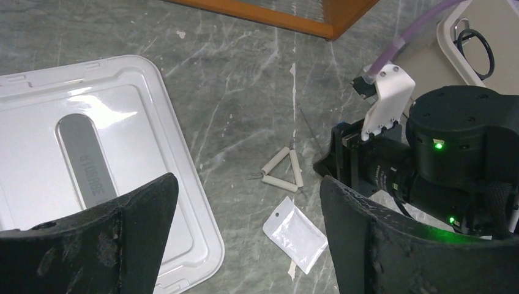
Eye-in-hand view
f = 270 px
Input: If the white lid at 111,89 were pushed sideways toward the image's middle, would it go right or left?
Output: right
Input: A person facing toward the camera: which side of the white lid at 111,89 is the white packet at 289,229 on for them, left or right?
Output: left
